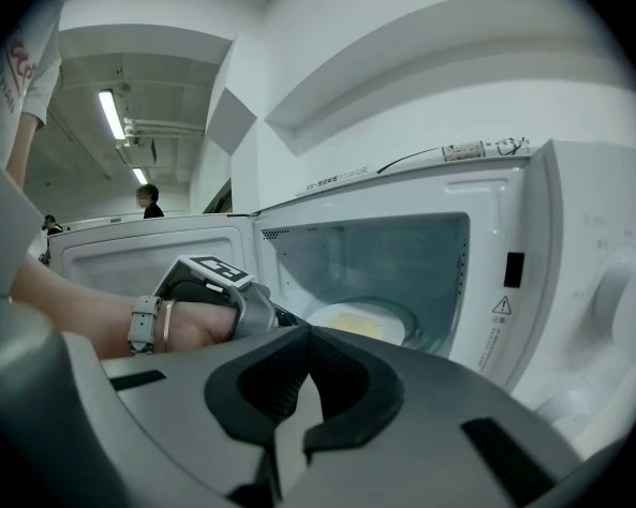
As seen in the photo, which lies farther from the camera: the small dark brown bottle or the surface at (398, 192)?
Not visible

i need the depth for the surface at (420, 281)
Roughly 32.7 cm

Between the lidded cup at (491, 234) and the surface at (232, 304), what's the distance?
Not in the image

